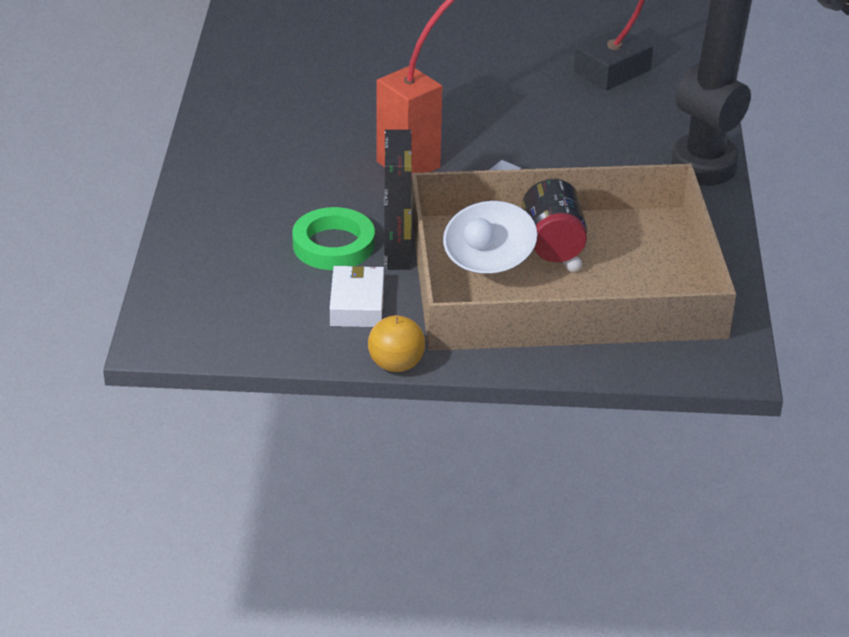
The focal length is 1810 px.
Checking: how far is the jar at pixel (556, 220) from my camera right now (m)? In this image, the depth of the jar at pixel (556, 220) is roughly 2.4 meters.
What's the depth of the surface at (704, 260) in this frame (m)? From where the picture was taken, the surface at (704, 260) is about 2.5 meters away.
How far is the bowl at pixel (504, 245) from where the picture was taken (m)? By my estimate, the bowl at pixel (504, 245) is 2.5 meters from the camera.
